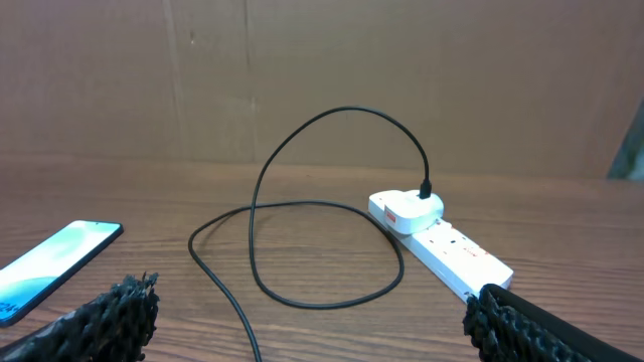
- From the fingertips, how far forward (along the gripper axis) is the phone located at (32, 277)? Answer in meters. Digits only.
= 0.195
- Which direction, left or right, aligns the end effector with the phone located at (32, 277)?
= left
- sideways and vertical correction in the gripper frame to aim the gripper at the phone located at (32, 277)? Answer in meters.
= 0.305 left and 0.165 down
